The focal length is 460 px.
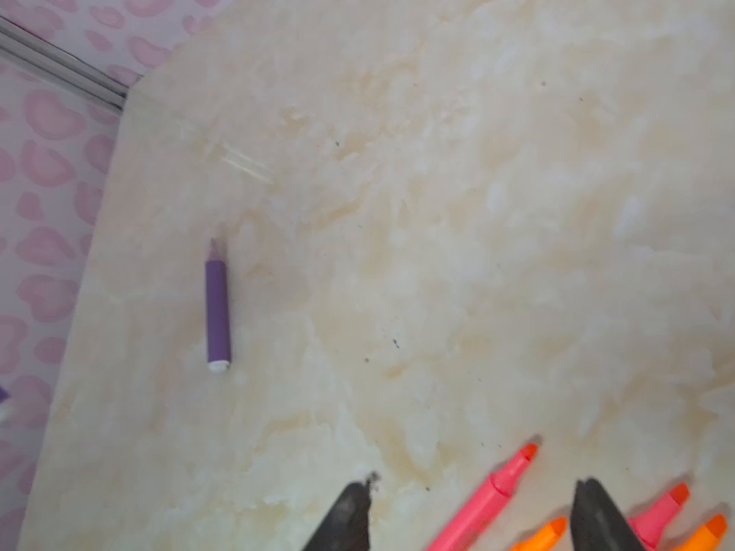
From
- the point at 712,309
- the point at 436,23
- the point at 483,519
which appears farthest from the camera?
the point at 436,23

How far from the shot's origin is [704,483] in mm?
170

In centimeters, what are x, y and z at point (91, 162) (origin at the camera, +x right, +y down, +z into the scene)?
(-40.6, -16.6, 80.6)

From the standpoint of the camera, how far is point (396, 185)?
33.7 cm

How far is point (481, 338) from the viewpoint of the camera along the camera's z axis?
259 mm

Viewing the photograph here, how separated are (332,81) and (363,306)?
0.212m

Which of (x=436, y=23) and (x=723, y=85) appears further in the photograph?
(x=436, y=23)

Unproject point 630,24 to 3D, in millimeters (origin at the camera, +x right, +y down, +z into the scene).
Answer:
(154, -139, 236)

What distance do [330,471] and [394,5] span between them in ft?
1.148

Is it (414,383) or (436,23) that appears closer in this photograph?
(414,383)

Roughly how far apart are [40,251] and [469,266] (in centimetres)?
67.5

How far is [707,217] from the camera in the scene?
0.188m

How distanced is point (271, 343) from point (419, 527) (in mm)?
181

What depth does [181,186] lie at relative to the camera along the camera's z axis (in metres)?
0.568

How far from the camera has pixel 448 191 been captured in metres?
0.302

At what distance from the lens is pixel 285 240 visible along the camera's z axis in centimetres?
41.1

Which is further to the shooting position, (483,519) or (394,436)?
(394,436)

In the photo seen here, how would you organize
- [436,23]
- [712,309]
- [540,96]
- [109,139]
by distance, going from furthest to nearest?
1. [109,139]
2. [436,23]
3. [540,96]
4. [712,309]

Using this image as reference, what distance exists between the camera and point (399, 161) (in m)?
0.342

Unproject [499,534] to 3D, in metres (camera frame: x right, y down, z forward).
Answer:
(0.067, 0.120, 0.226)

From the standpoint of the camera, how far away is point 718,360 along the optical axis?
17.4 cm

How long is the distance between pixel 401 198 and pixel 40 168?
0.641 meters

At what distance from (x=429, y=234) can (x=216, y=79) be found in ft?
1.328
